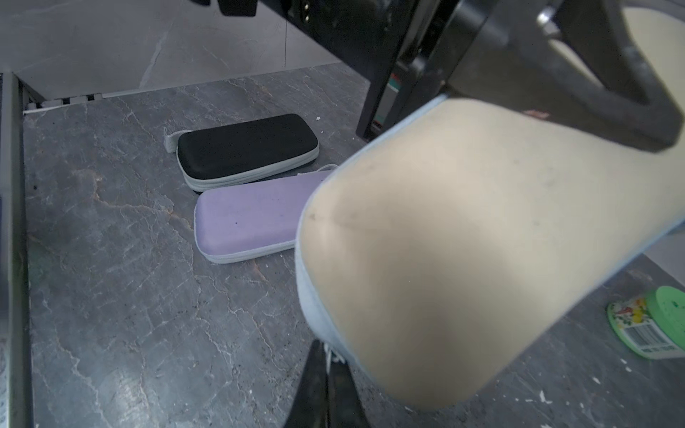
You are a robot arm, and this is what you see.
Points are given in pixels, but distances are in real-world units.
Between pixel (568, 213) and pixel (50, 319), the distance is 34.3 centimeters.
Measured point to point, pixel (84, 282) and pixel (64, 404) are 8.9 centimeters apart.
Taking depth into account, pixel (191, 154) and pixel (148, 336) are 17.5 centimeters apart.
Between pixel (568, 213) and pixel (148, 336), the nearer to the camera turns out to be pixel (568, 213).
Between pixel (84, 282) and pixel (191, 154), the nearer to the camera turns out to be pixel (84, 282).
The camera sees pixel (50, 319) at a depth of 20.0 centimeters.
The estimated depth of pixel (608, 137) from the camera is 7.7 centimeters.
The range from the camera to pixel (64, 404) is 17.6 centimeters.
